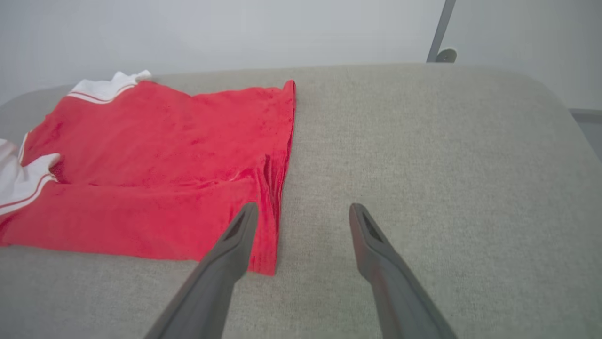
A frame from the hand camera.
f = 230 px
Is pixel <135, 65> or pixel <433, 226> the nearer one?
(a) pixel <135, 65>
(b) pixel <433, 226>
(b) pixel <433, 226>
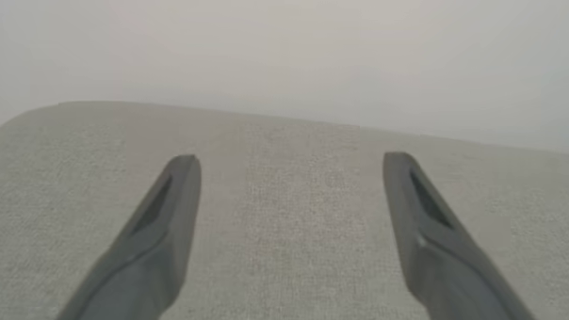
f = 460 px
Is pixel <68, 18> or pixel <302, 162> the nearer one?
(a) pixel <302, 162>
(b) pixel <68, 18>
(a) pixel <302, 162>
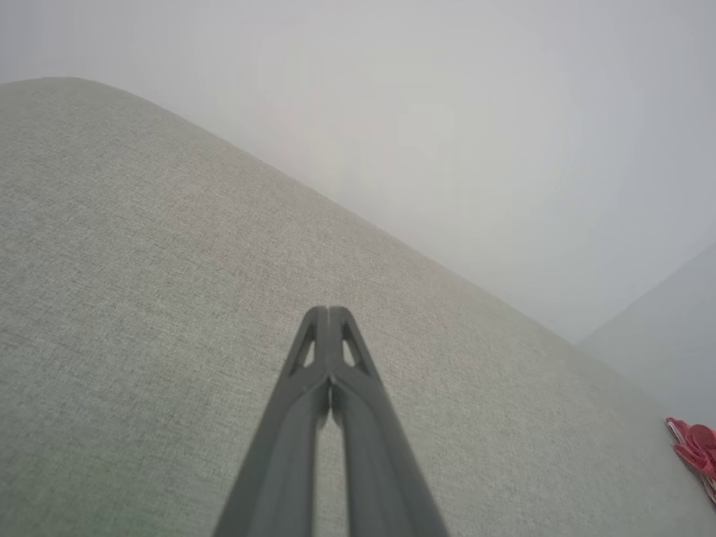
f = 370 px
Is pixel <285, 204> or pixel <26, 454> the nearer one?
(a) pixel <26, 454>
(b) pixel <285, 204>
(a) pixel <26, 454>
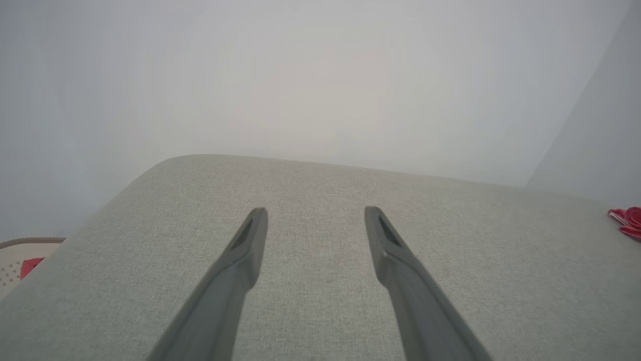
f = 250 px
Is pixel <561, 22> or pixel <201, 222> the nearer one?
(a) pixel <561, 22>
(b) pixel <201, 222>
(b) pixel <201, 222>
